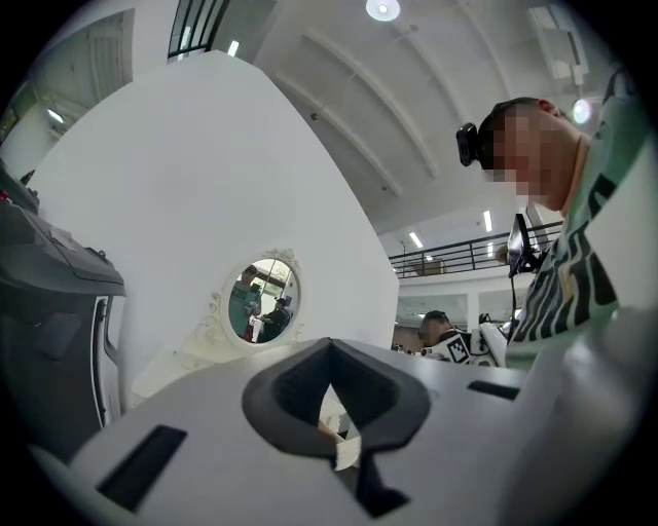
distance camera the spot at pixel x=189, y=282 around 27.0 inches
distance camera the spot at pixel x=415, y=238 around 207.9 inches
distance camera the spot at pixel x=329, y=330 around 48.2 inches
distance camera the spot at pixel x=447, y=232 around 170.2 inches
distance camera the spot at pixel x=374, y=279 around 70.7 inches
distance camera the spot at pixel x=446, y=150 around 134.2 inches
